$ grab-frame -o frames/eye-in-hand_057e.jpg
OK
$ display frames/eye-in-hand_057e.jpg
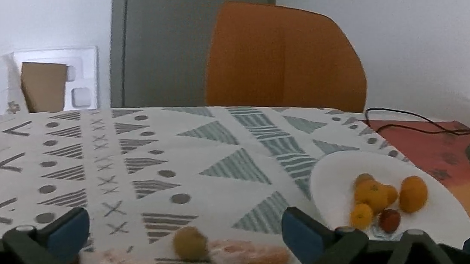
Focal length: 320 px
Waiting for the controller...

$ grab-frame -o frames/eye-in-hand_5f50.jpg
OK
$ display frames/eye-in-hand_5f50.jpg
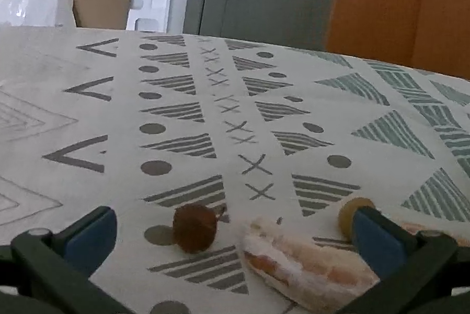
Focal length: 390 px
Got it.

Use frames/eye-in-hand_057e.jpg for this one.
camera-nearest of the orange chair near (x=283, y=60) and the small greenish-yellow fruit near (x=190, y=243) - the small greenish-yellow fruit
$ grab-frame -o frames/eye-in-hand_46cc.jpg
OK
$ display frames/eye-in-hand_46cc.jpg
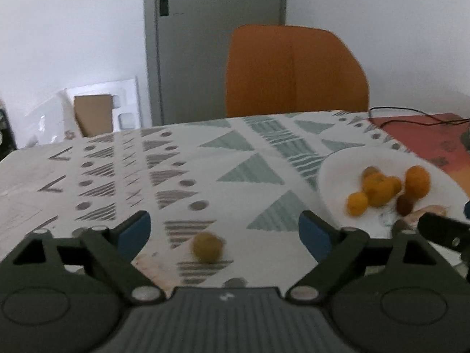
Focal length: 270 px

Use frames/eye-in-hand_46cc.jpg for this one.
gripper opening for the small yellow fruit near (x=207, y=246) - 1.1 inches
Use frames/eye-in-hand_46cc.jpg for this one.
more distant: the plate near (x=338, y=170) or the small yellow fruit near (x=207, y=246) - the plate
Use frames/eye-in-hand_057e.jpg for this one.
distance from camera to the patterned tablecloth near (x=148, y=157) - 14.0 inches
